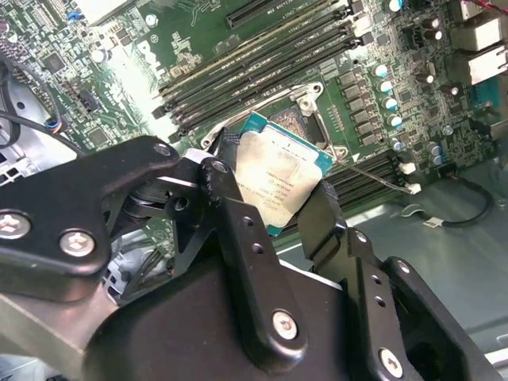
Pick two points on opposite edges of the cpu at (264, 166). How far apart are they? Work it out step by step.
Physical size ≈ 4.3 cm
Opposite edges: (238, 145), (306, 199)
Size in pixels = √((306 − 238)² + (199 − 145)²) = 87 px
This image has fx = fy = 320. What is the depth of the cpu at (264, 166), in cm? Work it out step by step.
Distance from the camera = focal length × physical size ÷ size in pixels = 320 × 4.3 ÷ 87 = 15.8 cm
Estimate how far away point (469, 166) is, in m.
0.27
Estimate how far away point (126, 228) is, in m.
0.10
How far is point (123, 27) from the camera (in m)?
0.21
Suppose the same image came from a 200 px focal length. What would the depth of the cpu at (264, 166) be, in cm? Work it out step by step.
Distance from the camera = focal length × physical size ÷ size in pixels = 200 × 4.3 ÷ 87 = 9.9 cm
